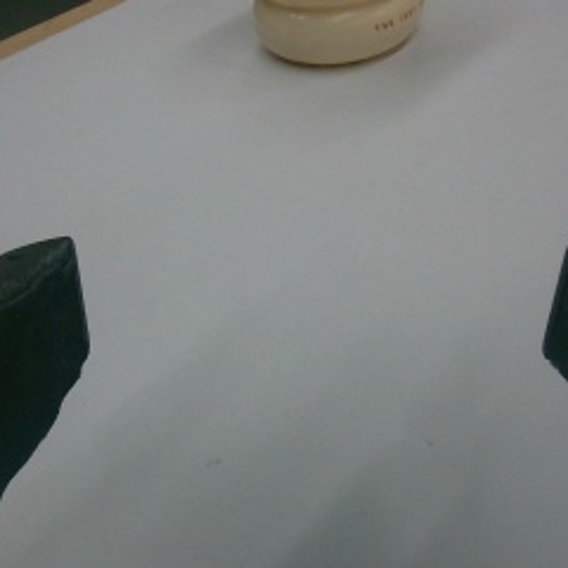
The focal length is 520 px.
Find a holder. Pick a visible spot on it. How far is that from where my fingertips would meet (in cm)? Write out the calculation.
Where the fingertips would meet: at (325, 293), depth ≈ 11.2 cm
Holder: at (341, 27), depth ≈ 28.0 cm
Forward = object depth − fingertip depth = 28.0 − 11.2 = 16.8 cm
Right of the fingertips ≈ 2.4 cm
Down from the fingertips ≈ -14.3 cm
Total distance = √(forward² + right² + down²) = √(16.8² + 2.4² + (-14.3)²) = 22.2 cm
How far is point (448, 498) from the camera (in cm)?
13.6
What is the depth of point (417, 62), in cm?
29.7
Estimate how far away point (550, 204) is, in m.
0.206
